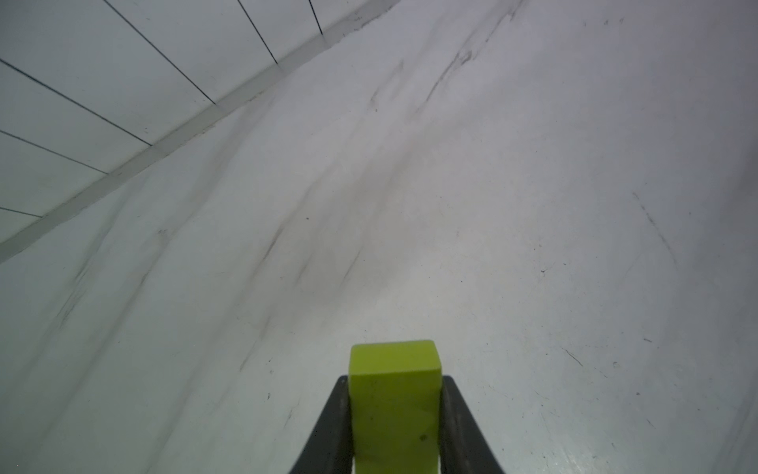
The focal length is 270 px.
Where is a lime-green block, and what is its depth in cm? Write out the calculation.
Position in the image: (396, 371)
Opposite edges: (351, 407), (439, 407)
Size in the image = 439 − 351 = 88 px
Physical size ≈ 2.6 cm
Depth = focal length × physical size / size in the image = 270 × 2.6 / 88 = 8.0 cm
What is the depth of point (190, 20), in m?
0.21
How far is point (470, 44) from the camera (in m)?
0.23
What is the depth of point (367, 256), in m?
0.21
